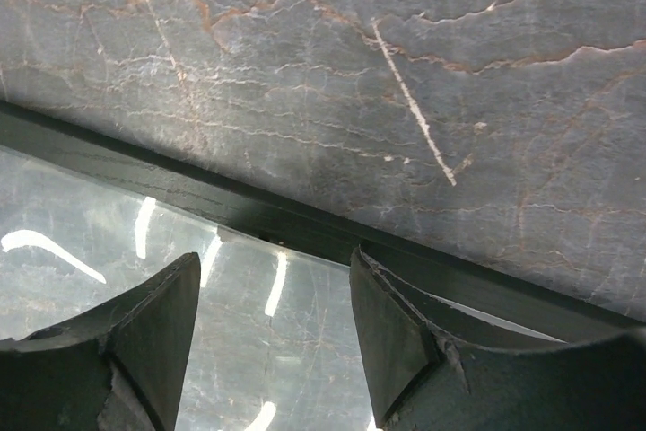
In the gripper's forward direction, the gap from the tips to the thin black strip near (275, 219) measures 2 cm.
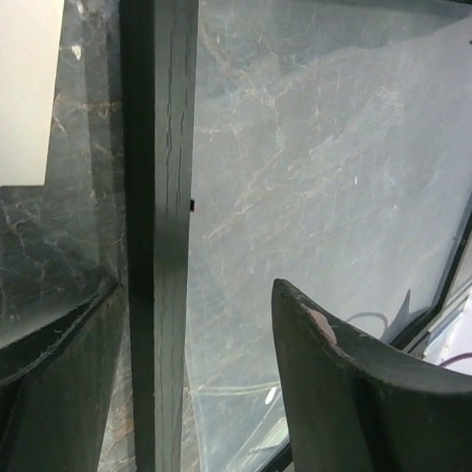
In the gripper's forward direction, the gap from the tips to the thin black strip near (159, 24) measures 4 cm.
